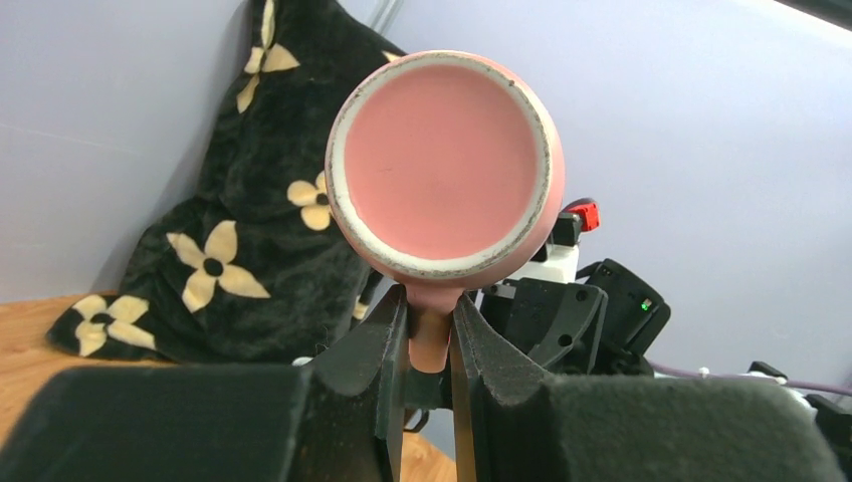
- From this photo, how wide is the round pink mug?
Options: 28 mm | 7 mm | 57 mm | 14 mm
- 57 mm
